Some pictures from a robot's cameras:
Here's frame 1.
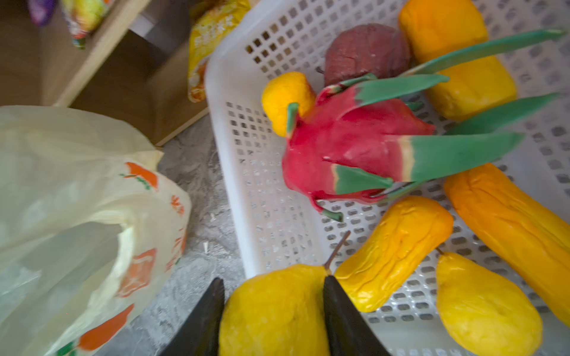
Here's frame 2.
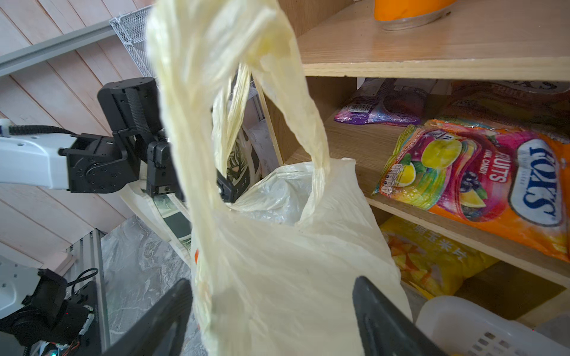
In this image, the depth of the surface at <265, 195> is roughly 248 mm.
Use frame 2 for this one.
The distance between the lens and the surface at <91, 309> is 442 mm.
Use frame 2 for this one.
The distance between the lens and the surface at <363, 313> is 86 mm.
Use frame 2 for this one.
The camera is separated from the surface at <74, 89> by 526 mm.
